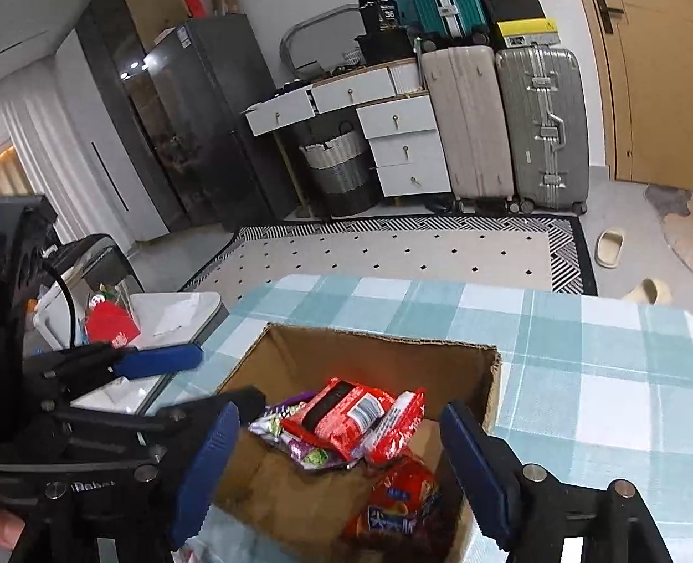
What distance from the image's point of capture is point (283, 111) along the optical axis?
5.189 ft

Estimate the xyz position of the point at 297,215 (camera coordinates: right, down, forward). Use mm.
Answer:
(-310, -424, 2123)

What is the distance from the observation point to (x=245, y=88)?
176.2 centimetres

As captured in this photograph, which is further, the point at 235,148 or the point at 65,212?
the point at 65,212

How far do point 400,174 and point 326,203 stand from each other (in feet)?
1.610

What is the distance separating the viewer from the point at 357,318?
0.422 metres

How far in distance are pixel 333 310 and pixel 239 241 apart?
6.024 ft

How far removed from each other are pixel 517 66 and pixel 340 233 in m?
1.177

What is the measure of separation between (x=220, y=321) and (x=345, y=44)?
1.735m

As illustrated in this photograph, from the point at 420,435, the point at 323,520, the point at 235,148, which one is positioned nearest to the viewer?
the point at 323,520

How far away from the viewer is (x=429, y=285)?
430 millimetres

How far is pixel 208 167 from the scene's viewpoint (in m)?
2.043

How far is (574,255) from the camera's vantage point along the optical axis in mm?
1049

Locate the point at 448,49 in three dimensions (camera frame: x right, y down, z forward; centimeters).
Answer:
(42.1, -97.8, 112.9)

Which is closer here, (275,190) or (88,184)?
(275,190)

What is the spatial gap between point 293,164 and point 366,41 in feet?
2.891

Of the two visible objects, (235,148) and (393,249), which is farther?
(235,148)

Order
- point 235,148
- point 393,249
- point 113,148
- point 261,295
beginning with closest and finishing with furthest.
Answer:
point 261,295
point 393,249
point 235,148
point 113,148

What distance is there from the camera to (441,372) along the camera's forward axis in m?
0.224

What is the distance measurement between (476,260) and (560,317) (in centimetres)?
92.5

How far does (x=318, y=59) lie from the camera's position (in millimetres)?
1746

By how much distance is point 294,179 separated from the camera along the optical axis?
6.469 feet

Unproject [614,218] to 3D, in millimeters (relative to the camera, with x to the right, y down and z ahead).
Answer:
(1209, -327, 1173)
